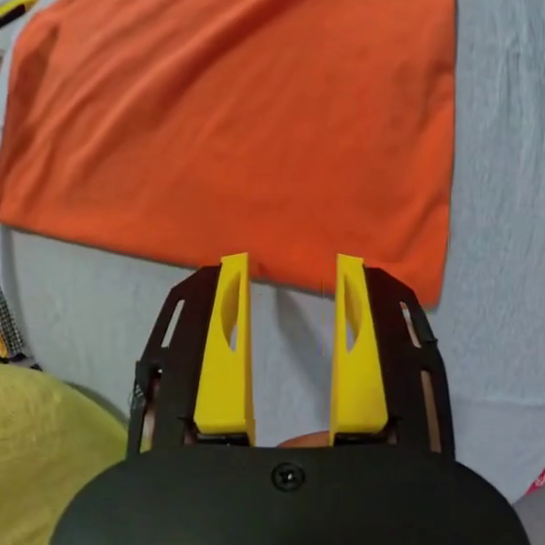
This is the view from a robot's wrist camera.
Question: State how much farther from the camera the point at (196,205) is than the point at (385,147). Measure in centimeters.
Answer: 6.6

Question: The point at (496,304) to the point at (318,99), how far in centimeters?
Answer: 24.4

Question: Estimate the distance between the camera and the point at (350,187). Measure in centimeters.
Answer: 20.9

Question: Camera-to-point at (318,99) range in centimeters?
Answer: 19.8

Question: what is distance between the point at (206,174) and the point at (385,147)
Measure in centimeters.
Answer: 16.2

Question: Distance from the point at (138,100) to the point at (350,187) in centimeters?
Answer: 25.0

